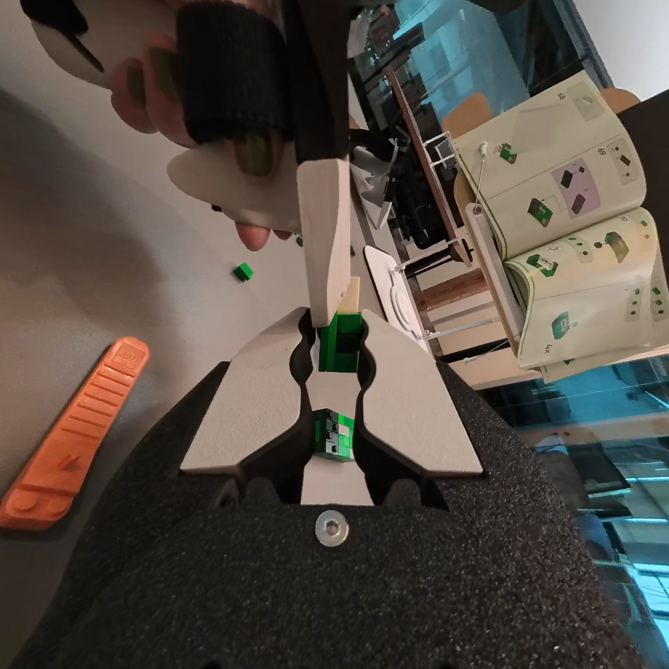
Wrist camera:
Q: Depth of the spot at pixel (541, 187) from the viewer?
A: 367 millimetres.
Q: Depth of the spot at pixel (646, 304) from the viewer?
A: 379 millimetres.
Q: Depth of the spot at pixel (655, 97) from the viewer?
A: 347 millimetres.
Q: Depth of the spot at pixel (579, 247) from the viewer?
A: 353 millimetres.
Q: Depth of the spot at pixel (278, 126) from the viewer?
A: 77 millimetres.
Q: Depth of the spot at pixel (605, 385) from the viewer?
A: 3180 millimetres.
